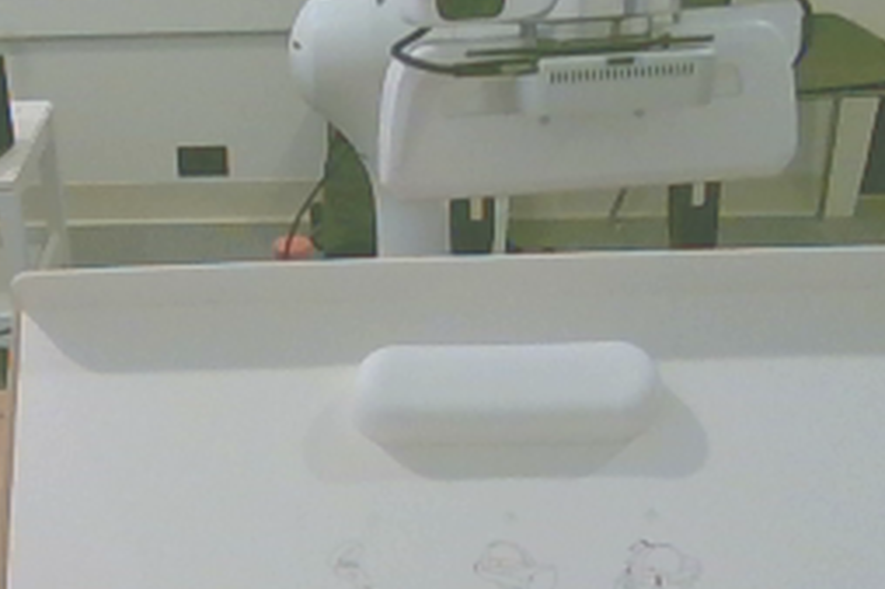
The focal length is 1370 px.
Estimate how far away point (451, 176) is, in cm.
65.9
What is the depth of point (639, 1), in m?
0.609
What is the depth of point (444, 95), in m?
0.646
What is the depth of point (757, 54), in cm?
63.8
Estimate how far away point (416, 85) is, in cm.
63.8
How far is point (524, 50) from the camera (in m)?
0.629
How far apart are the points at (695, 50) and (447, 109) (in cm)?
11.6
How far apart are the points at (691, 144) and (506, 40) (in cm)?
10.5
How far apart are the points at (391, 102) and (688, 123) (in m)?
0.141
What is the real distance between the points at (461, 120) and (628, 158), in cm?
8.3
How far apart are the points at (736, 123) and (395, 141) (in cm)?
16.2
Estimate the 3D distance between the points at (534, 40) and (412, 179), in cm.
8.4
